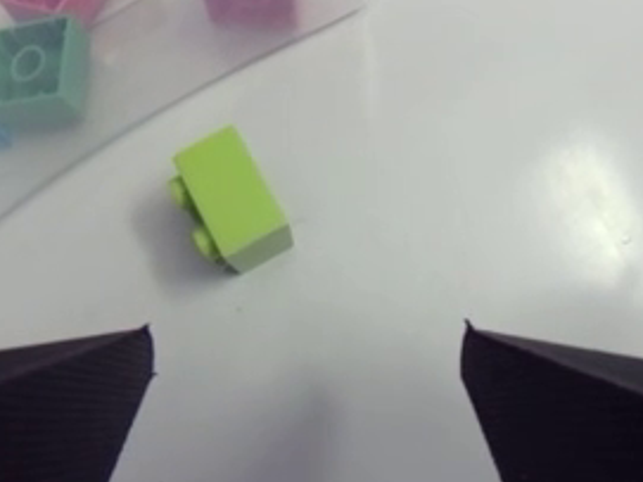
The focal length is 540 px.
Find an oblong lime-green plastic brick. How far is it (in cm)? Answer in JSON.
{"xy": [228, 203], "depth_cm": 13.6}
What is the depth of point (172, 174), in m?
0.171
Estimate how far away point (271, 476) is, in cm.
14.7
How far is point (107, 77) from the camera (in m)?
0.180
